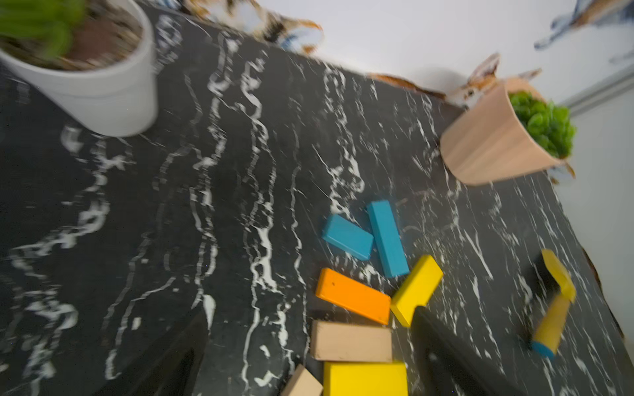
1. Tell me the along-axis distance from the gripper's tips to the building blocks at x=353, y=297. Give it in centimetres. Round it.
11 centimetres more.
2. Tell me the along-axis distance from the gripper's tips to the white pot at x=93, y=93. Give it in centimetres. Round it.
11 centimetres more.
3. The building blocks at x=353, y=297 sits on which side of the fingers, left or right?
Going by the photo, right.
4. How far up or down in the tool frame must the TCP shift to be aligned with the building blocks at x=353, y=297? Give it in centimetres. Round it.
Move the gripper 12 centimetres down.
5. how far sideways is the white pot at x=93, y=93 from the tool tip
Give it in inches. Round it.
6 inches to the left.
